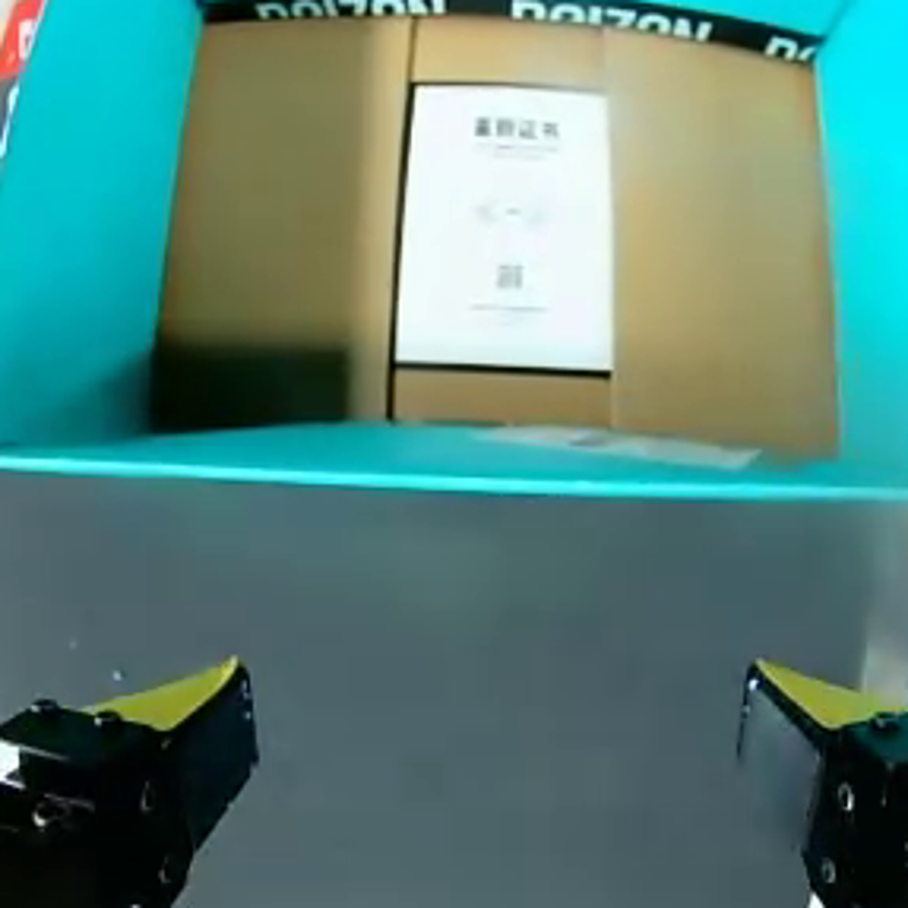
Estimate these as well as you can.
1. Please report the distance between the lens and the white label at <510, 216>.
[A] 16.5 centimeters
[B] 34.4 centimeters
[B] 34.4 centimeters
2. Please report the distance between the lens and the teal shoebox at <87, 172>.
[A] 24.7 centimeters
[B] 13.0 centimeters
[A] 24.7 centimeters
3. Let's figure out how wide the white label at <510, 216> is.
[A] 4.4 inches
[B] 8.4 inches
[A] 4.4 inches
